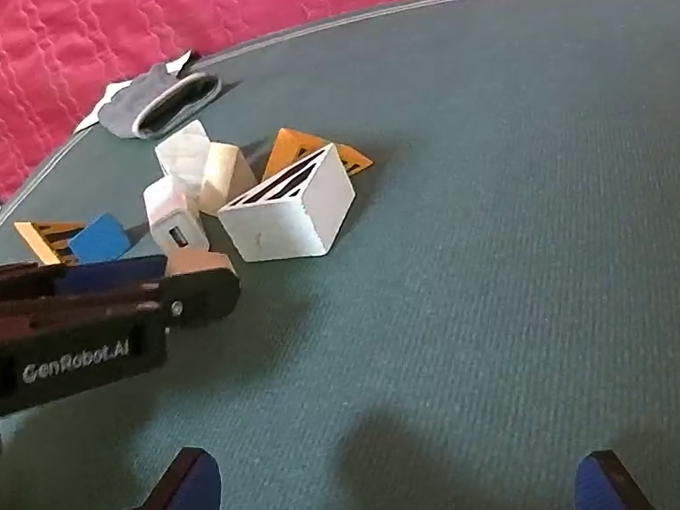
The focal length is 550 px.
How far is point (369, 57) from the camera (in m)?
0.387
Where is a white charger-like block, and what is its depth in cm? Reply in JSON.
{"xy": [292, 216], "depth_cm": 21.2}
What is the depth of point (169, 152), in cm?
28.0
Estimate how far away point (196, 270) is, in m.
0.223
